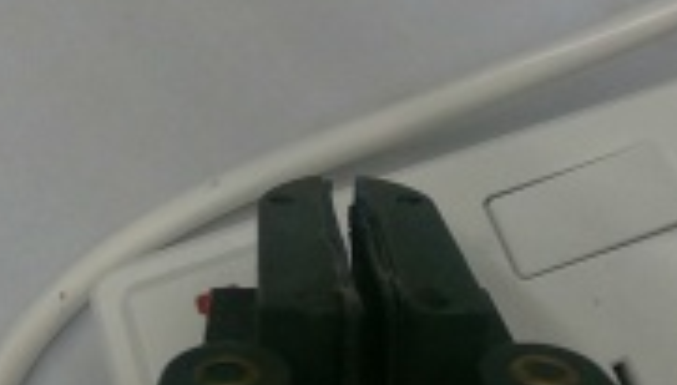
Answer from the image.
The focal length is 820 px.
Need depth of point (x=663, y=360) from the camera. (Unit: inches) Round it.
Depth: 5 inches.
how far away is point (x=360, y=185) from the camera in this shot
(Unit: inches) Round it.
Maybe 4 inches.
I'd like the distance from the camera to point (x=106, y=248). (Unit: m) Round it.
Depth: 0.15 metres.
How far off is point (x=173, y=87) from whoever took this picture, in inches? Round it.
Close to 7 inches.
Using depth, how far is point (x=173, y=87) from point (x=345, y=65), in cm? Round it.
4 centimetres or so.
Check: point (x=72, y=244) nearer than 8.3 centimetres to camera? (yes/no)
no
